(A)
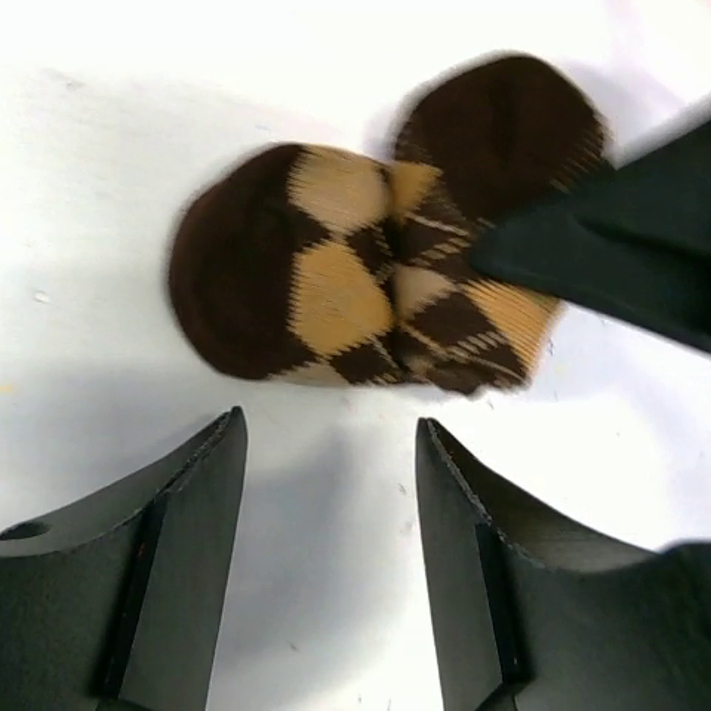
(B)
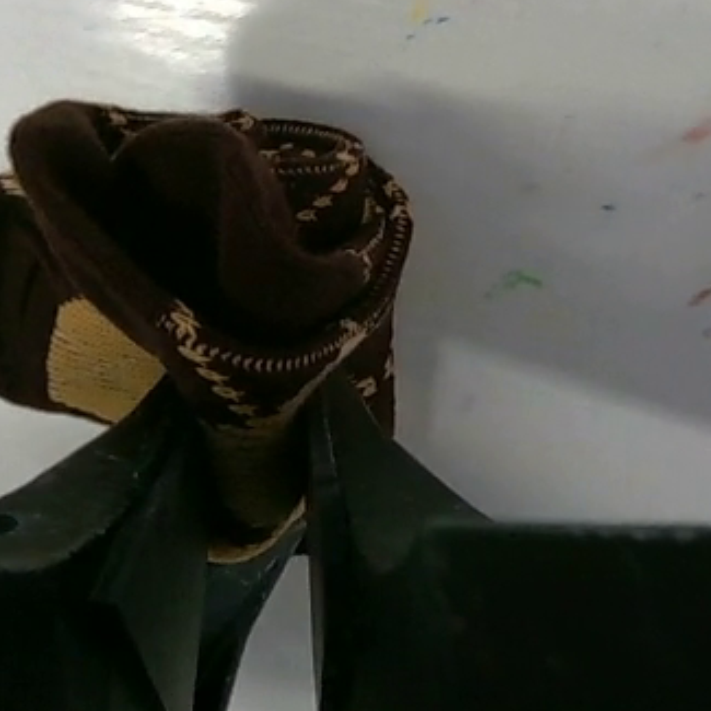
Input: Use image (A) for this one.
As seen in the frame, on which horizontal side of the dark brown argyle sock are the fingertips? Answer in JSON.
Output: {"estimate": "left"}
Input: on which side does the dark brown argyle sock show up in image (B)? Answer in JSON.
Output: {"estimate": "left"}
